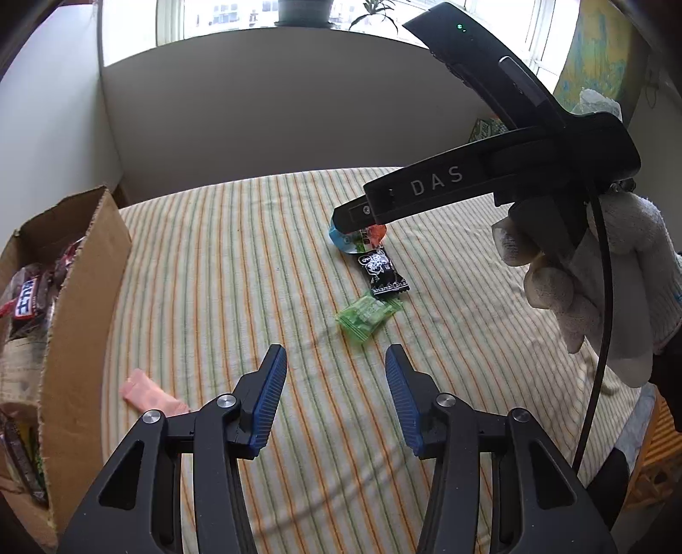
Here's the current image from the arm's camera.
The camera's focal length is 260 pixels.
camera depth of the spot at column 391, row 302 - 18.0 cm
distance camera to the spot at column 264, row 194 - 23.7 cm
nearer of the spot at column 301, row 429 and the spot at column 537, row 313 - The spot at column 301, row 429
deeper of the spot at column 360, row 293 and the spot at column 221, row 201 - The spot at column 221, row 201
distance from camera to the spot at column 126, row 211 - 20.7 cm
